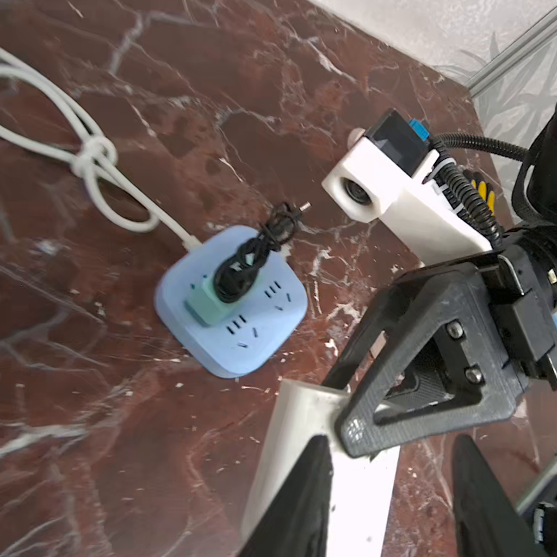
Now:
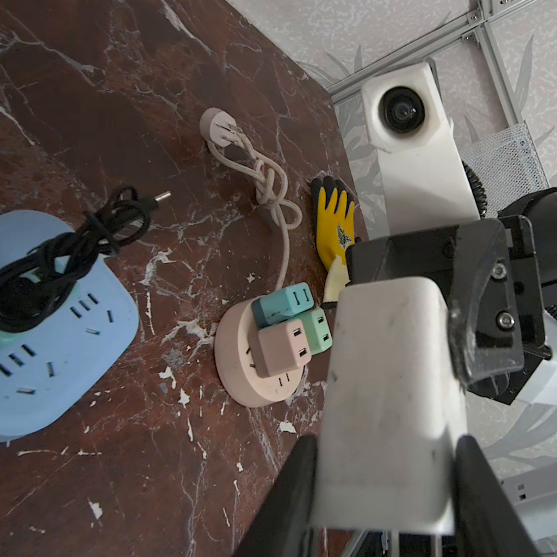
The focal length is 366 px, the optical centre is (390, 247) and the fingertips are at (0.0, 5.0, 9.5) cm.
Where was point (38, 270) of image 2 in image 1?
[238, 262]
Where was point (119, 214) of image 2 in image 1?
[279, 222]
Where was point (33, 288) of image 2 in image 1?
[236, 274]
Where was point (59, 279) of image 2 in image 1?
[249, 269]
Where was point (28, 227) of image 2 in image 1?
[238, 236]
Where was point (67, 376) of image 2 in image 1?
[264, 337]
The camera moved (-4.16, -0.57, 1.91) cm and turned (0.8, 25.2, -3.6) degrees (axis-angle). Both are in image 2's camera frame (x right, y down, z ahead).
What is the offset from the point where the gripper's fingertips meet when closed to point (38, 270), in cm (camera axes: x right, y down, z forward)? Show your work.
Match in image 1: (238, 262)
Lens distortion: small
Without the rotation = (238, 262) rotated by (-0.8, -25.2, 3.6) degrees = (-14, 254)
Shift in x = -14 − 38 = -52 px
Pixels from centre = -14 − 390 = -404 px
Depth = (focal length × move right − pixels from centre × move ahead) / shift = (366 × (-4.16) − (-404) × 1.91) / (-52) = (-1522.56 − (-771.64)) / (-52) = -750.92 / (-52) = 14.4 cm
Right of the camera = (x − centre x) × depth / focal length = (38 − 390) × 14.4 / 366 = -13.8 cm
Down from the camera = (y − centre y) × depth / focal length = (270 − 247) × 14.4 / 366 = 0.9 cm
Offset = (right, down, depth) − fingertips = (-13.8, 0.9, 14.4) − (0.0, 5.0, 9.5) = (-13.8, -4.1, 4.9) cm
Would closing now pinch that exact spot? no
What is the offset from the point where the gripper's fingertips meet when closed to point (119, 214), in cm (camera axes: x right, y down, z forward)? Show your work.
Match in image 1: (279, 222)
Lens distortion: small
Without the rotation = (279, 222) rotated by (-0.8, -25.2, 3.6) degrees = (63, 206)
Shift in x = 63 − 119 = -56 px
Pixels from centre = 63 − 390 = -327 px
Depth = (focal length × move right − pixels from centre × move ahead) / shift = (366 × (-4.16) − (-327) × 1.91) / (-56) = (-1522.56 − (-624.57)) / (-56) = -897.99 / (-56) = 16.0 cm
Right of the camera = (x − centre x) × depth / focal length = (119 − 390) × 16.0 / 366 = -11.8 cm
Down from the camera = (y − centre y) × depth / focal length = (214 − 247) × 16.0 / 366 = -1.4 cm
Offset = (right, down, depth) − fingertips = (-11.8, -1.4, 16.0) − (0.0, 5.0, 9.5) = (-11.8, -6.4, 6.5) cm
Would closing now pinch that exact spot? no
